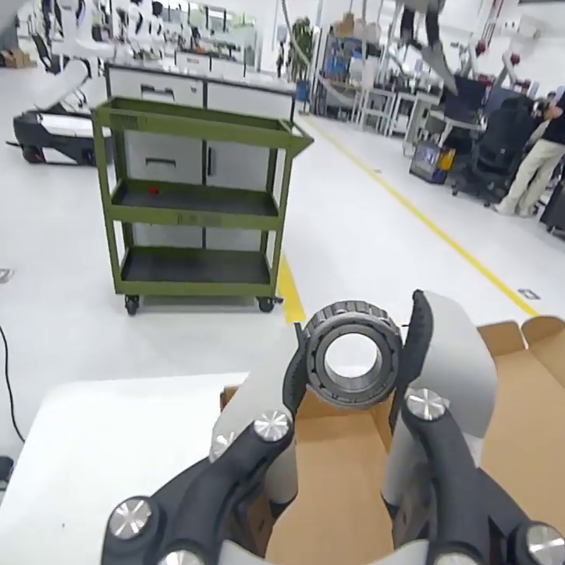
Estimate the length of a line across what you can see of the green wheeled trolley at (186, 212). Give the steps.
Physical span ≈ 64.6 cm
Opposite edges: (102, 203), (282, 224)
Span in the image = sqrt((282 - 102)^2 + (224 - 203)^2) = 181 px
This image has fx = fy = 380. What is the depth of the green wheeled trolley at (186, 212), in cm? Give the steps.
Distance from the camera = focal length * physical span / span in the image = 380 * 64.6 / 181 = 135.6 cm
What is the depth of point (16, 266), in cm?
172.2
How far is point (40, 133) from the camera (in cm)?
264.9
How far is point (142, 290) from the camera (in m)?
1.546
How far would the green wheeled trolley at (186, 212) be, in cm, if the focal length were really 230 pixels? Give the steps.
Distance from the camera = focal length * physical span / span in the image = 230 * 64.6 / 181 = 82.1 cm
